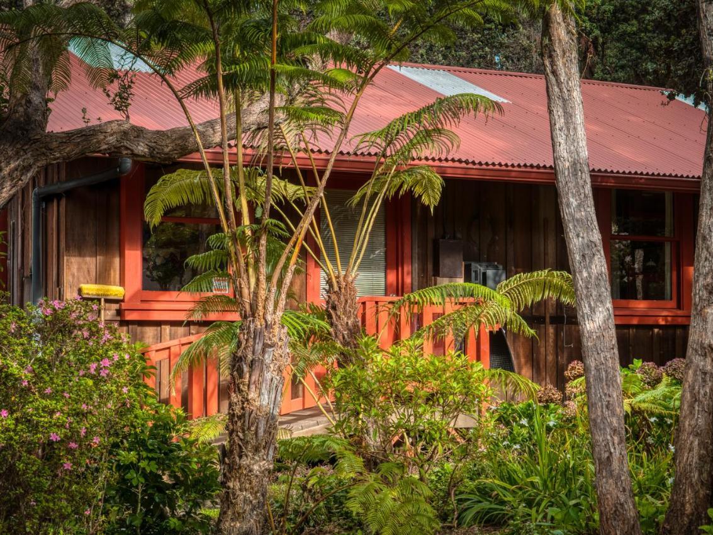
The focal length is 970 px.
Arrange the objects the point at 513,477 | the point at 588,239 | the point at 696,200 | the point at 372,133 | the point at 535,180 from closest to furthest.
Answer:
the point at 588,239 < the point at 513,477 < the point at 372,133 < the point at 535,180 < the point at 696,200

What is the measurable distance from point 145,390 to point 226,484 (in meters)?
0.90

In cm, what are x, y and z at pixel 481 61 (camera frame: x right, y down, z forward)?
(299, -491, 2319)

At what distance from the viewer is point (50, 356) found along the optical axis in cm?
538

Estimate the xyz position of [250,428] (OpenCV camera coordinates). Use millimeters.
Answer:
(-659, 1002, 6070)

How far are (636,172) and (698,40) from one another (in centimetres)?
237

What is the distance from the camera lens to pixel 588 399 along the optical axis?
6.02 meters

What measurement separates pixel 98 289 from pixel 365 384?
12.9ft

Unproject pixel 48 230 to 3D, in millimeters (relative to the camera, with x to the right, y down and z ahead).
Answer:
(-3305, -402, 10501)

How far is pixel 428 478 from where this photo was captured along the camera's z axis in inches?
296

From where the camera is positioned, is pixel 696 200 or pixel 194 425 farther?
pixel 696 200

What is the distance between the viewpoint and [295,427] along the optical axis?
30.2 ft

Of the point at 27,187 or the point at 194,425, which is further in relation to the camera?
the point at 27,187

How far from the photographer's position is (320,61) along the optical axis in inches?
425

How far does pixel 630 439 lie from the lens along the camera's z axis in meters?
7.87

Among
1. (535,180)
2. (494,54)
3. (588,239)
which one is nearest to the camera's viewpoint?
(588,239)

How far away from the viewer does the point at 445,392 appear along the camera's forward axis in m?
6.80

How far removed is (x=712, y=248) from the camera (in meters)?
6.08

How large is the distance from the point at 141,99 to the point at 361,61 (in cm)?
463

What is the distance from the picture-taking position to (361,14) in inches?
281

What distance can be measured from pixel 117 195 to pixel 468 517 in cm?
535

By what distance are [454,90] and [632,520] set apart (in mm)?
8832

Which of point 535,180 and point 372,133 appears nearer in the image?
point 372,133
